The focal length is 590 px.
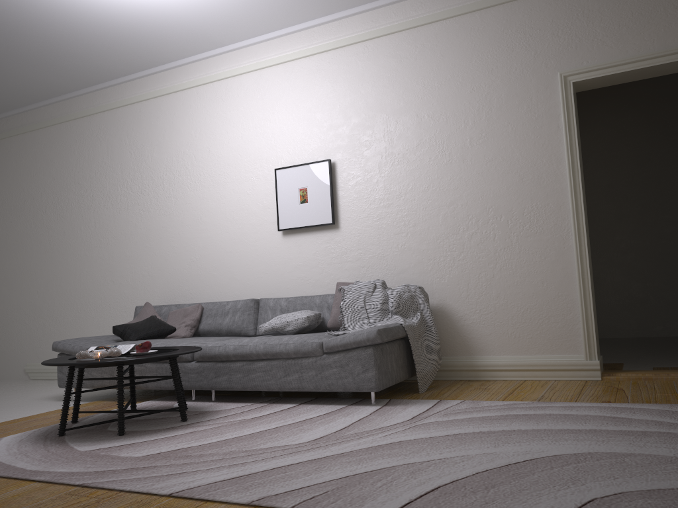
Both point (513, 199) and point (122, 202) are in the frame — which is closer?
point (513, 199)

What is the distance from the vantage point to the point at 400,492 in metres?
2.07

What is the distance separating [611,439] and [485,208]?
7.61 feet

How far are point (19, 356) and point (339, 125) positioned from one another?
15.8 feet

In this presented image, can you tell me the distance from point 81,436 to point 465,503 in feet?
8.02

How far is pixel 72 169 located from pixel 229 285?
257 cm

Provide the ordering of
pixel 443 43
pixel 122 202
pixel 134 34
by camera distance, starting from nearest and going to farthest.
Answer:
pixel 443 43, pixel 134 34, pixel 122 202

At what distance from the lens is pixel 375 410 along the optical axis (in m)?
3.57

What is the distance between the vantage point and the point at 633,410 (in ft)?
10.2

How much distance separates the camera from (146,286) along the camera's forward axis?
239 inches

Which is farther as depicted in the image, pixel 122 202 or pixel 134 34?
pixel 122 202

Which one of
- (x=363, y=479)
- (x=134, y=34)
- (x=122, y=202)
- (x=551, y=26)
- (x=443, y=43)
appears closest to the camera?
(x=363, y=479)

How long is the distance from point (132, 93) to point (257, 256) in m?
2.41

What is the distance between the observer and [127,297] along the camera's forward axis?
619cm

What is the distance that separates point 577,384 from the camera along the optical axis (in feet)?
13.3

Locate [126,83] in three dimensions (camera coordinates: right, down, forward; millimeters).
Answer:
(-2540, -1839, 6302)

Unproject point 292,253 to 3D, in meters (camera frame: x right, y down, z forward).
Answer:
(-0.64, -0.01, 5.33)

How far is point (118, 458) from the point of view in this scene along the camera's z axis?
2.82 meters

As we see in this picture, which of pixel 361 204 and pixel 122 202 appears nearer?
pixel 361 204

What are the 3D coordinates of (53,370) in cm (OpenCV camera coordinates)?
(-346, 130, 659)

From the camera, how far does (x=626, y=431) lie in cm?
269

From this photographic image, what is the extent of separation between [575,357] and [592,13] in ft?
8.24

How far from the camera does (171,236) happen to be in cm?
595
